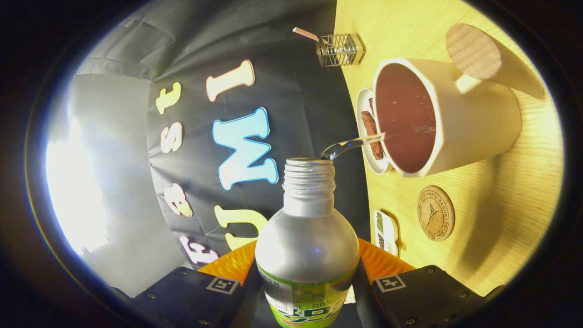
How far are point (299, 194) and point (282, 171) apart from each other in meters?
0.583

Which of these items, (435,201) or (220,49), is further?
(220,49)

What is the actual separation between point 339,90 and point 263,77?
1.054 feet

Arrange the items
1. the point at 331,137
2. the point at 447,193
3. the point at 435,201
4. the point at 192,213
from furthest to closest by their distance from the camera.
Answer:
the point at 192,213 > the point at 331,137 > the point at 435,201 > the point at 447,193

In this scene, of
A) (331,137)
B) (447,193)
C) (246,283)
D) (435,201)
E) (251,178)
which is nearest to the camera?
(246,283)

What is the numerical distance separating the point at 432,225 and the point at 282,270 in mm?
194

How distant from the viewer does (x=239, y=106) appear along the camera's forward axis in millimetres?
692

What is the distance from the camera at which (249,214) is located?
0.730 metres

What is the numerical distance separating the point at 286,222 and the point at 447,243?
0.194m

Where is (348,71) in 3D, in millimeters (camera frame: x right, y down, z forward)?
(172, -339, 464)

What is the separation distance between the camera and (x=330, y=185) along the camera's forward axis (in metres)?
0.097

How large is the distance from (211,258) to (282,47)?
1.353 m

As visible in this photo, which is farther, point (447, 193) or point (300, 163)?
point (447, 193)

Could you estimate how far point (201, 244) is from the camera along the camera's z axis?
0.851 m

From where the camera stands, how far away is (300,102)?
0.632m

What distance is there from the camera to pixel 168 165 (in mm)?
835

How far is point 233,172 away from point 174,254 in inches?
41.78

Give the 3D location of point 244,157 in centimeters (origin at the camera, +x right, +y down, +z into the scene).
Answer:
(-19.2, -2.9, 70.4)

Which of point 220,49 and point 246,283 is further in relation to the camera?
point 220,49

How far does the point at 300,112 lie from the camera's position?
63.6 cm

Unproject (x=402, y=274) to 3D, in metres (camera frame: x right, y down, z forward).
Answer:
(0.056, 0.066, 0.060)

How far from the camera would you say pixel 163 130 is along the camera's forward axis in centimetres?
82.6

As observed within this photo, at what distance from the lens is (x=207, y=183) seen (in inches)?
30.25
